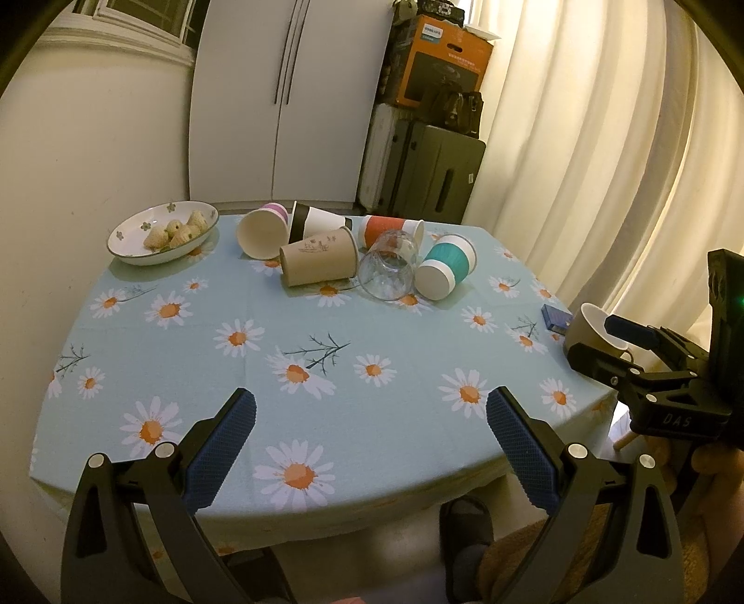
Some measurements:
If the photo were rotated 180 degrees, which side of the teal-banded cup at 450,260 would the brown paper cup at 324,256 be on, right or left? Right.
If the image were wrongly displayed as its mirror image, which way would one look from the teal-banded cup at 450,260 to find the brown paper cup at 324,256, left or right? Right.
